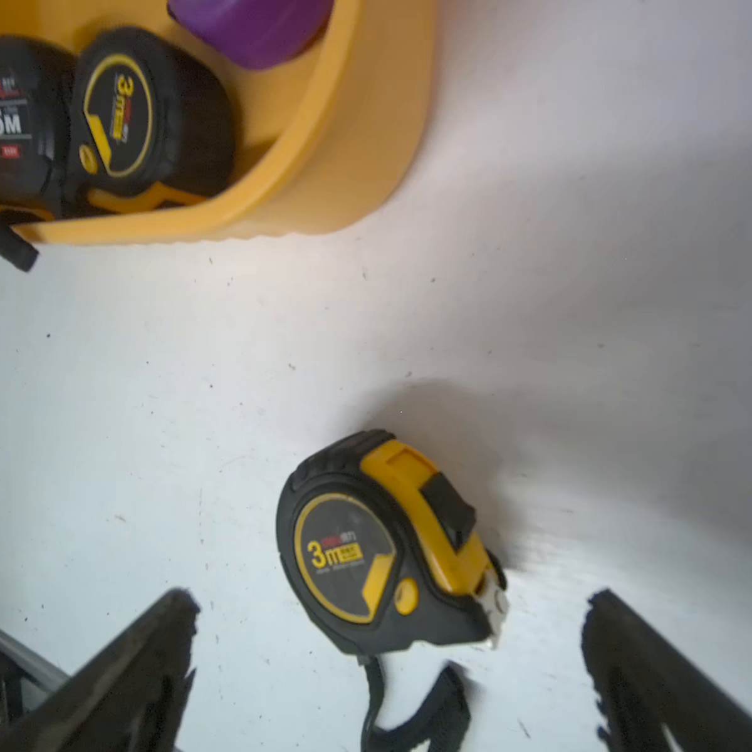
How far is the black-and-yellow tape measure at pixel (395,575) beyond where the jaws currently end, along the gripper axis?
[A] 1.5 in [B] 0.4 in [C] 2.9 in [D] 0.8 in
[D]
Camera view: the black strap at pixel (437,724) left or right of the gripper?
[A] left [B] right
[B]
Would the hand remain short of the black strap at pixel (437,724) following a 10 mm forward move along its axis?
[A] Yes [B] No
[A]
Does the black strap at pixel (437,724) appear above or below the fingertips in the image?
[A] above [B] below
[B]
